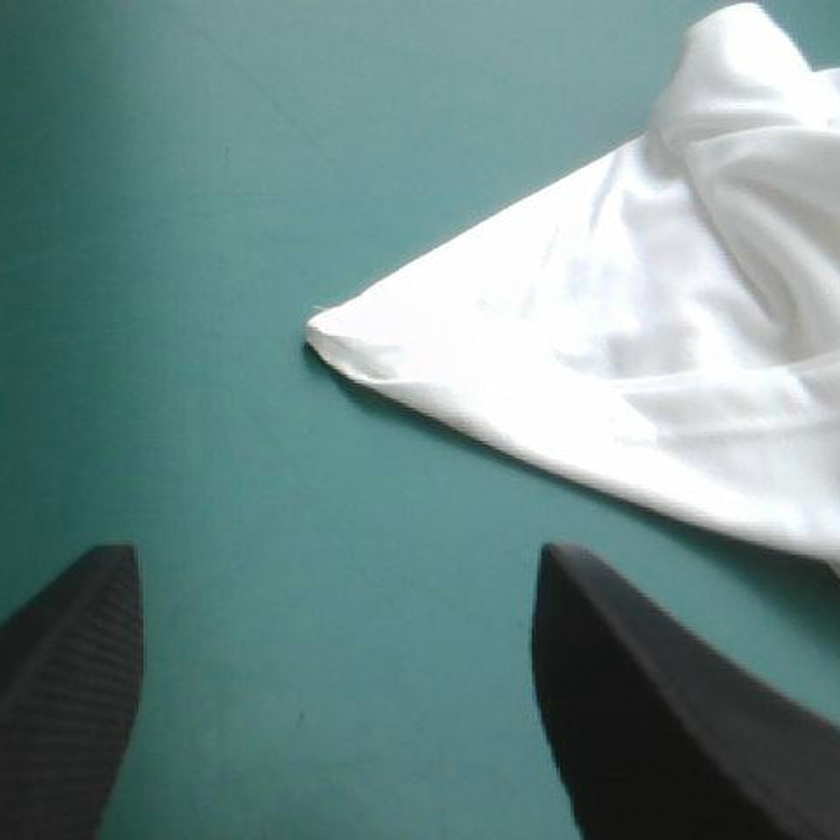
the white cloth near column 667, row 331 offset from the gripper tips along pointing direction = 7.9 inches
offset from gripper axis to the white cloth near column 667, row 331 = right: 4.8 inches, down: 1.0 inches
